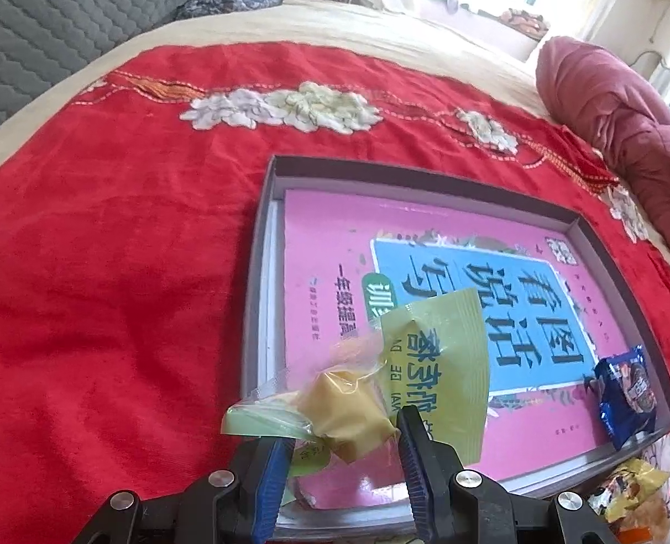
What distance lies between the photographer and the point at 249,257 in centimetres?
19.6

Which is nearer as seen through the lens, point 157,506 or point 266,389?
point 157,506

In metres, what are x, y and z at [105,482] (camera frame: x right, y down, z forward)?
(-0.095, 0.079, 0.094)

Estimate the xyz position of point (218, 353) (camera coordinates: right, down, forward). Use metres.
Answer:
(-0.057, 0.038, 0.156)

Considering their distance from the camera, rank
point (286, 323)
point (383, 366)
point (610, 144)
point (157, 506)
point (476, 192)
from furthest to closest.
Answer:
point (610, 144)
point (476, 192)
point (286, 323)
point (383, 366)
point (157, 506)

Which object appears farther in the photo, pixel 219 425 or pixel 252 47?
pixel 252 47

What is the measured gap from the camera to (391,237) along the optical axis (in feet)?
0.766

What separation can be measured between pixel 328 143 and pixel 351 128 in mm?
41

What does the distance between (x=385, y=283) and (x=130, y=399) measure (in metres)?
0.156

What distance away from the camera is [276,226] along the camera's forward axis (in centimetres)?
21.7

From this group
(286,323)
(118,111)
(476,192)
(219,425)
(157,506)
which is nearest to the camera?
(157,506)

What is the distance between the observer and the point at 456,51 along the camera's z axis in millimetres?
857

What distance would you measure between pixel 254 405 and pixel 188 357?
72 mm

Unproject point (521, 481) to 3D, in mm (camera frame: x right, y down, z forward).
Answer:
(97, 105, 132)

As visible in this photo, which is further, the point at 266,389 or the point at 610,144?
the point at 610,144

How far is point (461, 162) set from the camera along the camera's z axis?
0.319 meters

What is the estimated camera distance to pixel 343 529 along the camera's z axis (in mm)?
91

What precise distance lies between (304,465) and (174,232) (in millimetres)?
158

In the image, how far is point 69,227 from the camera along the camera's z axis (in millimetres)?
176

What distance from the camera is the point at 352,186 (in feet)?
0.828

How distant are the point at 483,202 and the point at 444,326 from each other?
0.674 ft

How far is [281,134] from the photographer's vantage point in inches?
11.83

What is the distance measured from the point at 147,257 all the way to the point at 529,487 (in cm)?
24.7
